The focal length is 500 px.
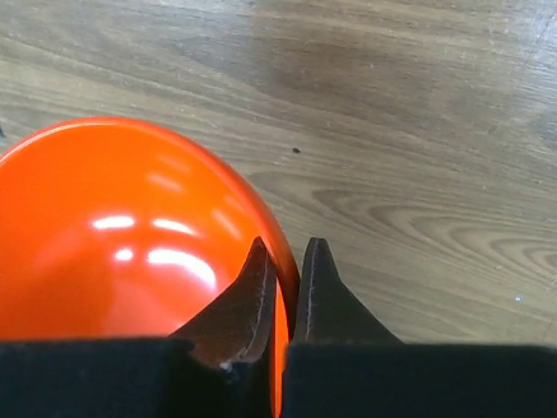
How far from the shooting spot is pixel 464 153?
21.0cm

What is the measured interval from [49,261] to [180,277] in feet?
0.142

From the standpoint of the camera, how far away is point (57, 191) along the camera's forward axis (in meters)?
0.164

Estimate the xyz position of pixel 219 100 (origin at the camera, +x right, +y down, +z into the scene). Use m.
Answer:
(-0.027, -0.052, 0.238)

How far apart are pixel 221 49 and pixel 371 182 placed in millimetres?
93

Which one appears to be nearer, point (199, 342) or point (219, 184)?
point (199, 342)

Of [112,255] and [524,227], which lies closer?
[112,255]

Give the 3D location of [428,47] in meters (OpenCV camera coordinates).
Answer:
(0.058, -0.062, 0.186)

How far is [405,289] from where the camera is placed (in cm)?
28.0

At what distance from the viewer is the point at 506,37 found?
173 millimetres

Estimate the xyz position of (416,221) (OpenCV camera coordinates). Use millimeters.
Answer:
(68, 6, 245)

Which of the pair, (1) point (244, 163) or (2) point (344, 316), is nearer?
(2) point (344, 316)

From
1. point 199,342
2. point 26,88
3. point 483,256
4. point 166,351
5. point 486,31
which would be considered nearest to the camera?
point 166,351

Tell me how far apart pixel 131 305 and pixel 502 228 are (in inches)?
6.53

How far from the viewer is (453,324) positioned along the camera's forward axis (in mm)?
285

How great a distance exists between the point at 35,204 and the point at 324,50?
12.1 cm

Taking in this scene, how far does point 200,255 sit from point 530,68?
13.8 cm

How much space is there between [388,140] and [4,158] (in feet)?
0.483

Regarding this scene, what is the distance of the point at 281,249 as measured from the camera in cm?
12.7

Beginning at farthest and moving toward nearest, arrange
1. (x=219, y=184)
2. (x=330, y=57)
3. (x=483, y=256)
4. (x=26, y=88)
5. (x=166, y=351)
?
(x=26, y=88) → (x=483, y=256) → (x=330, y=57) → (x=219, y=184) → (x=166, y=351)

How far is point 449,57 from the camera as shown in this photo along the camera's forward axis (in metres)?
0.186

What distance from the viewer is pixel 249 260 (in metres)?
0.123

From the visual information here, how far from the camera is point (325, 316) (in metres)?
0.087
